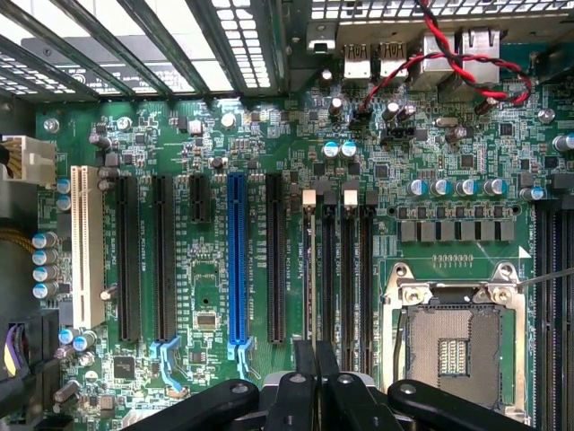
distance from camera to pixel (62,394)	19.0 cm
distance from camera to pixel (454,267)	19.0 cm
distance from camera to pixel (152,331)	19.8 cm
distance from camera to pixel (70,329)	19.3 cm
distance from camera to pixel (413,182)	18.4 cm
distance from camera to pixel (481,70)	16.0 cm
